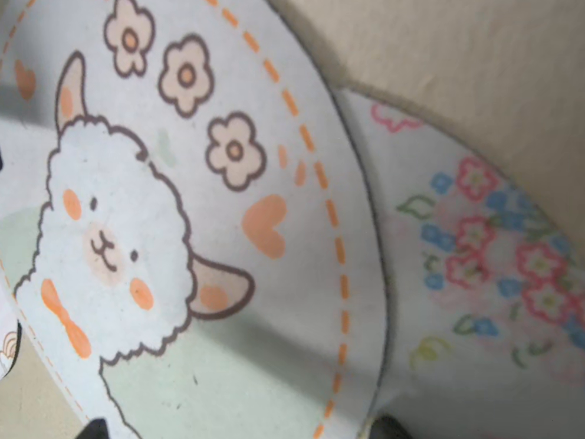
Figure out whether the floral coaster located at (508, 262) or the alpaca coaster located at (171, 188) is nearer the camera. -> The floral coaster.
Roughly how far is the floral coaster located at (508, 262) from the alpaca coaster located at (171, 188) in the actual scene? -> Best guess: 0.086 meters.
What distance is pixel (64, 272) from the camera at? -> About 0.154 meters from the camera.
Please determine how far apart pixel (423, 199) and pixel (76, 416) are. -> Approximately 0.184 meters.
